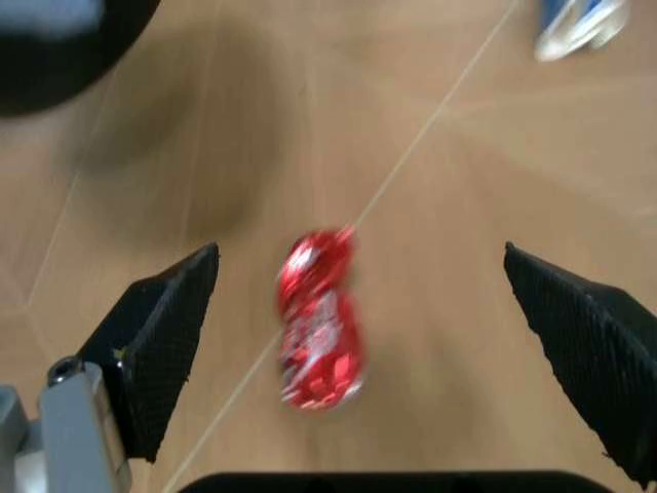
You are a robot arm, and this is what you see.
Could you check which is nearer to the camera, point (485, 355) or point (544, 242)? Answer: point (485, 355)
Point (206, 392): less than 0.7 meters from camera? Answer: yes
What depth does the camera see point (450, 296) at, in m? Answer: 0.284 meters
For this image, determine the depth of point (612, 252). Use m. Answer: 0.287 meters
Looking at this photo, is point (243, 404) farther from the camera than point (151, 99)? Answer: no
Judging from the image, how far is point (485, 355) from point (151, 99), in m? Answer: 0.468 meters
